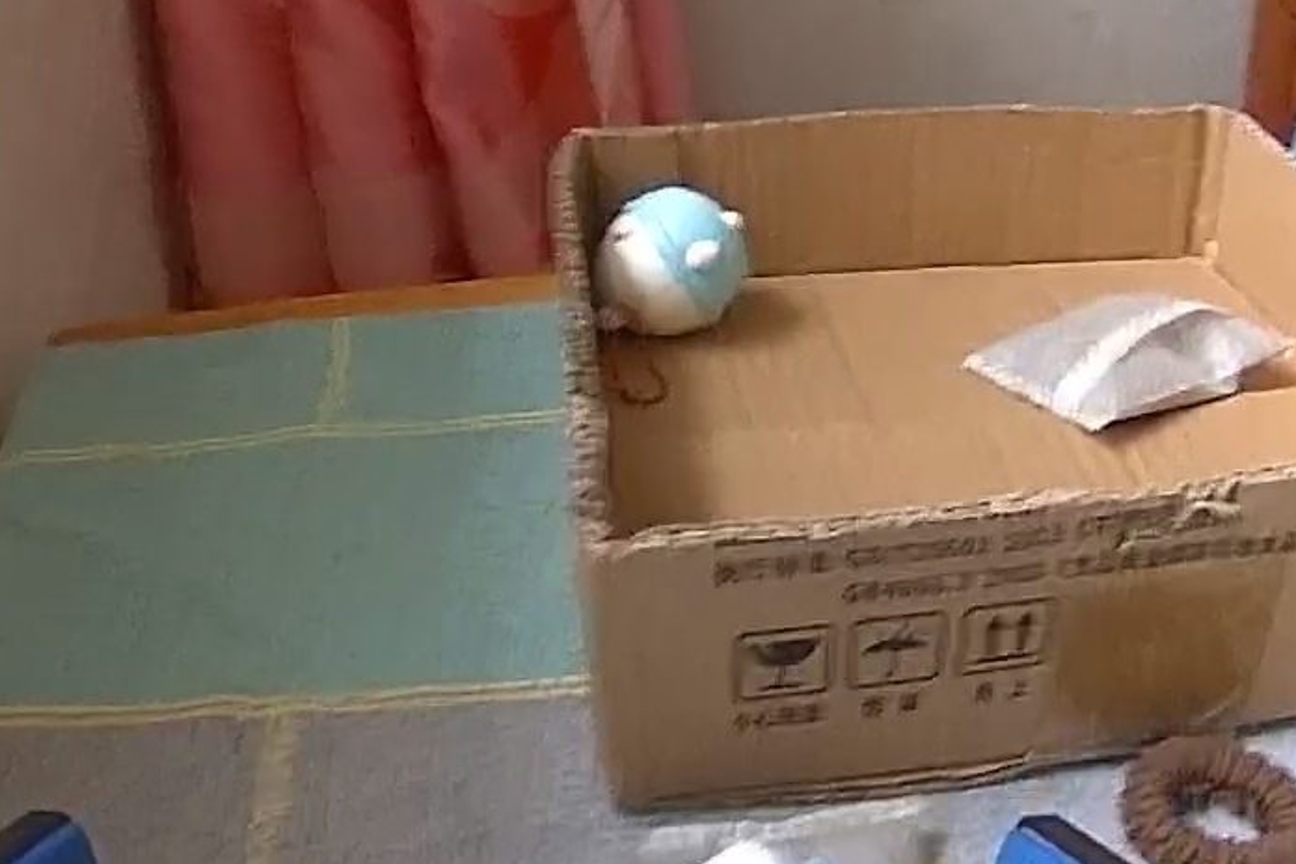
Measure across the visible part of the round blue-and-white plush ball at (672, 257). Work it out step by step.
True size ~ 5.0 cm
Edge pixels: (672, 185), (672, 337)
Size in pixels = 337 - 185 = 152 px
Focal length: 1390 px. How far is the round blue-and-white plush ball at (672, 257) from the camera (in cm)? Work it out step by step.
Depth = focal length * true size / size in pixels = 1390 * 5.0 / 152 = 45.7 cm
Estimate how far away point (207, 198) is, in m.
0.809
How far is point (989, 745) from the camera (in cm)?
30.3
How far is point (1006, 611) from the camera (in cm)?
27.9
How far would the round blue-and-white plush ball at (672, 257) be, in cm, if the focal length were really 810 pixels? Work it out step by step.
Depth = focal length * true size / size in pixels = 810 * 5.0 / 152 = 26.6 cm
